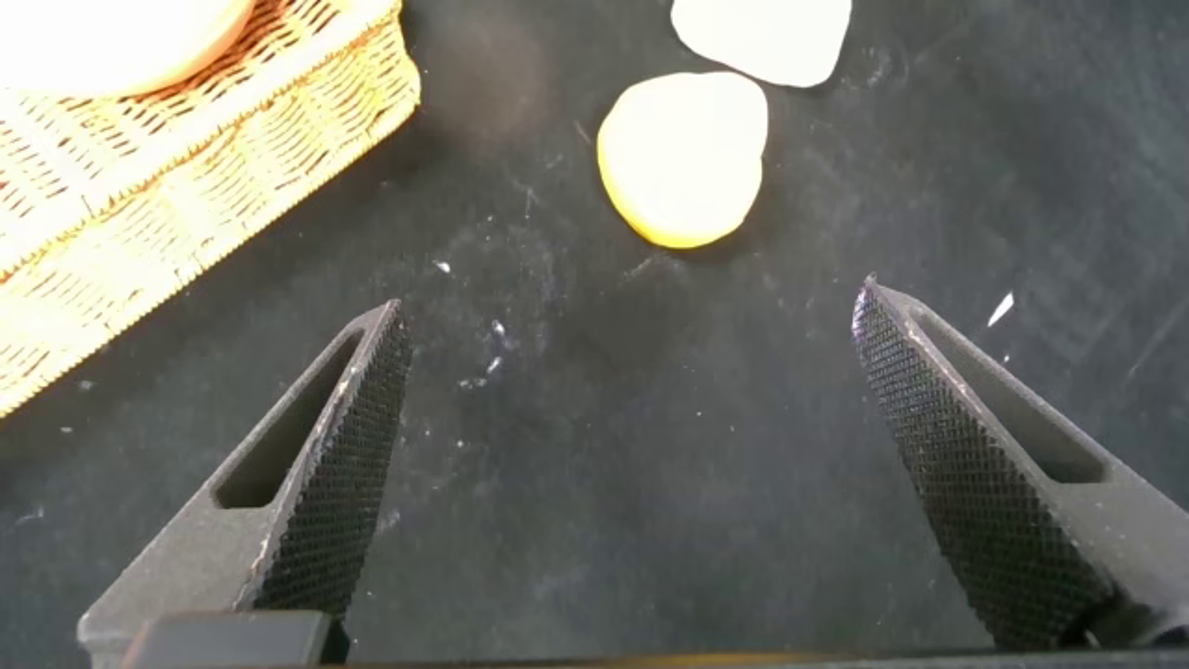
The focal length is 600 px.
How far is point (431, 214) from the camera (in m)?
0.269
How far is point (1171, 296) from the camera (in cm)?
30.0
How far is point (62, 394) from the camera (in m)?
0.230
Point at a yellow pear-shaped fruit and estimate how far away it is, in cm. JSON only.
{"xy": [682, 132], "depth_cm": 24.7}
